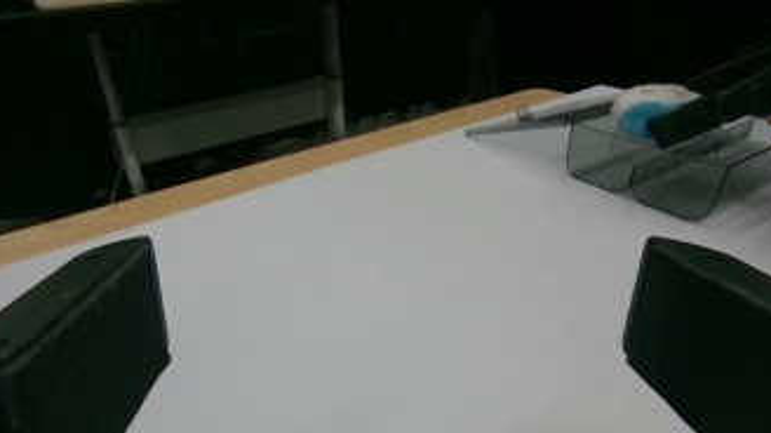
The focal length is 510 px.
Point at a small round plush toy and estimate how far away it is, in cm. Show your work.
Pixel: (647, 100)
Opposite edges: (622, 131), (667, 86)
Apparent size = √((667 - 622)² + (131 - 86)²) = 64 px
Real size ≈ 4.7 cm
Distance = focal length · real size / apparent size = 510 · 4.7 / 64 = 37.5 cm
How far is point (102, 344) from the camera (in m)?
0.076
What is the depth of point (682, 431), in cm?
21.6
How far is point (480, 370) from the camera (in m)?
0.251
